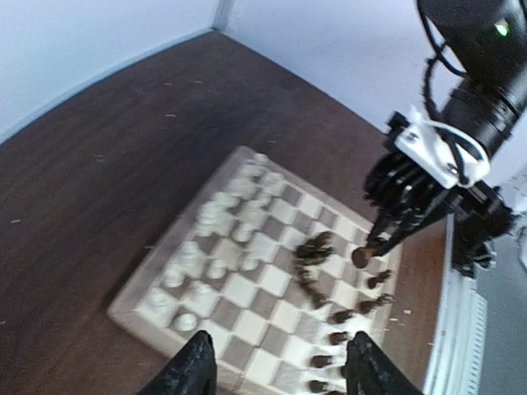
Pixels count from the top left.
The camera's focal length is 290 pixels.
tip-to-dark pawn @ (319, 362) offset: Right by 0.04 meters, down by 0.19 meters, forward by 0.12 meters
fingertip-to-chequered tan-framed wooden board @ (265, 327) distance: 0.21 meters
